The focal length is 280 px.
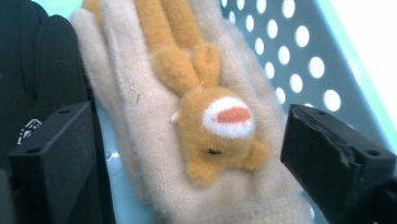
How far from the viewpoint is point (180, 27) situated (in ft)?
0.517

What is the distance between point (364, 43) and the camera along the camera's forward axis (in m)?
0.214

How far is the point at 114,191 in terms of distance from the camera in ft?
0.505

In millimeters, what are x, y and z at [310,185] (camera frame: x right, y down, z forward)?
(35, 23, 89)

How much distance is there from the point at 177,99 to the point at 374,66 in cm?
15.5

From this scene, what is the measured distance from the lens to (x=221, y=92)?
129mm

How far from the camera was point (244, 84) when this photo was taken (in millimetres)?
145

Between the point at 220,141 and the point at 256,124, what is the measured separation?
27 mm

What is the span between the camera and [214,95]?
0.126m

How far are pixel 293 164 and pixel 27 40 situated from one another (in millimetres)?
145

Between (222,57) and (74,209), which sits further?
(222,57)

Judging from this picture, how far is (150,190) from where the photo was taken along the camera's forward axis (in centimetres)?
12.6

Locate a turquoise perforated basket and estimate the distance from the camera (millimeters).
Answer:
(309,32), 122 millimeters

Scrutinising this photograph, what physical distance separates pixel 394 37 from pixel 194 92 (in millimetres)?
177

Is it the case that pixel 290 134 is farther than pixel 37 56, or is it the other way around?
pixel 37 56

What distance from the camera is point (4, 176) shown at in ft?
0.211

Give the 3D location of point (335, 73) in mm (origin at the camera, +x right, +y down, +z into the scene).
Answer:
(53, -15, 114)

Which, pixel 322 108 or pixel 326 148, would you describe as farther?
pixel 322 108
